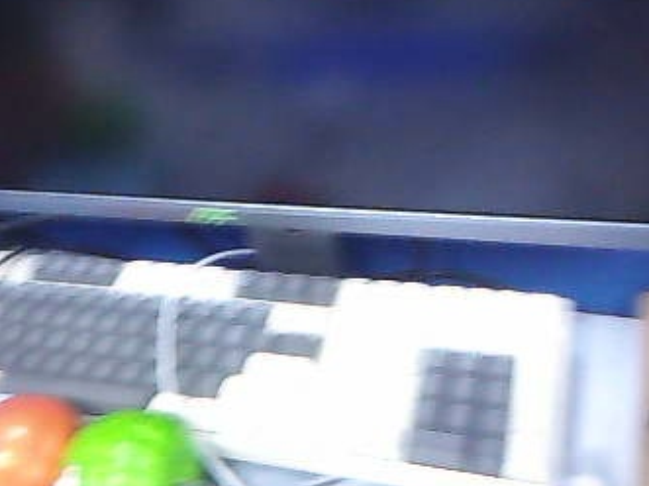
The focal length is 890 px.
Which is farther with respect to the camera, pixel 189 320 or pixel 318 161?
pixel 189 320

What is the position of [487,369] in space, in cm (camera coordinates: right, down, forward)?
(9.7, 7.5, 54.9)

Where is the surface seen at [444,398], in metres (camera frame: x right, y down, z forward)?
(0.070, 0.091, 0.542)

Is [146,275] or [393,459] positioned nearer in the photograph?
[393,459]

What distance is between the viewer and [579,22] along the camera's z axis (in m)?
0.374

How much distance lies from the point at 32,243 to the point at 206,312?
0.211 meters

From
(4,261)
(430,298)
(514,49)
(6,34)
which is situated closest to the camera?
(514,49)

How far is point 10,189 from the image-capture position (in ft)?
1.739

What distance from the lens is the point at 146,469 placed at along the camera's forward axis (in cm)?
49.9

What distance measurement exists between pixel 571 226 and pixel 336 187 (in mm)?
118

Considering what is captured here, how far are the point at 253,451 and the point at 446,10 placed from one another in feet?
0.976

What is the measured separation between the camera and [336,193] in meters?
0.465

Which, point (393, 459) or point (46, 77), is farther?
point (393, 459)

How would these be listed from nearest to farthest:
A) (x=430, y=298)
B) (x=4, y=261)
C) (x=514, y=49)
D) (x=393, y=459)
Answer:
(x=514, y=49) < (x=393, y=459) < (x=430, y=298) < (x=4, y=261)

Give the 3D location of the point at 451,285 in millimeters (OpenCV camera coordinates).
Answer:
(90, 29, 638)

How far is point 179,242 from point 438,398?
0.278 meters

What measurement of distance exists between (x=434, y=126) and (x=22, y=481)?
0.312 m

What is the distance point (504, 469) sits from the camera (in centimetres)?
50.5

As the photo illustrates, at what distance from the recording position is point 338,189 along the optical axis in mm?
463

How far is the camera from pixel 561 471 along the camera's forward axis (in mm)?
542

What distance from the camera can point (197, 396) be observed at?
57.5 centimetres

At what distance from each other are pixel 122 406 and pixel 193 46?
0.260 metres

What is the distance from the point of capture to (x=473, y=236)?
46.0cm
